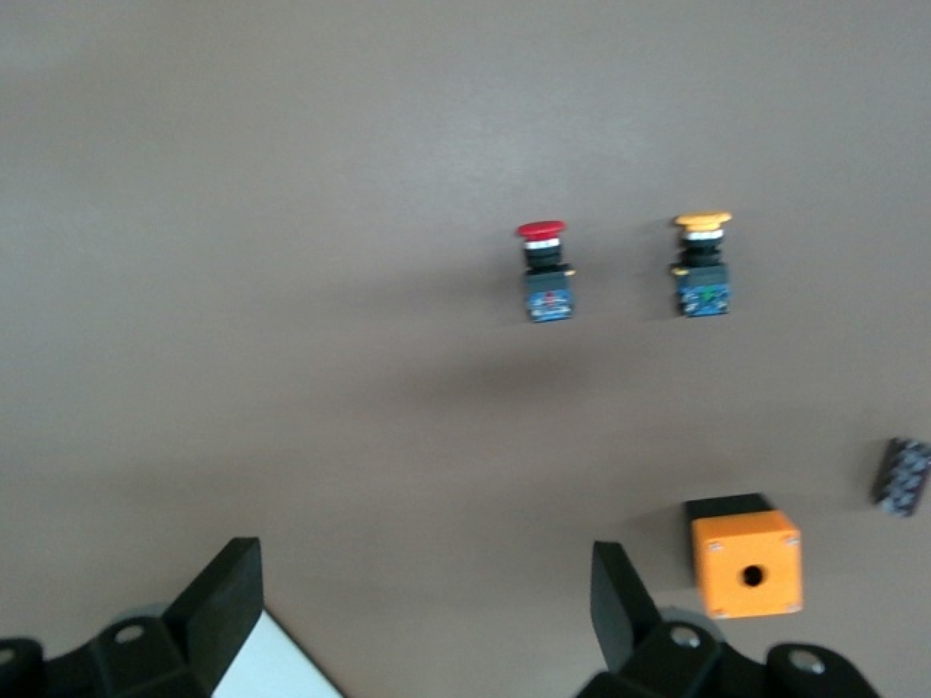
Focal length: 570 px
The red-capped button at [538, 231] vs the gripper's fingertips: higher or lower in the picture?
Higher
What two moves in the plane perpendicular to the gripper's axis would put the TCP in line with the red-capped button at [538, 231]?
Right: 6.7 cm and up: 12.0 cm
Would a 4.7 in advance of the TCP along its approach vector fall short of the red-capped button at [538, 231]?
Yes
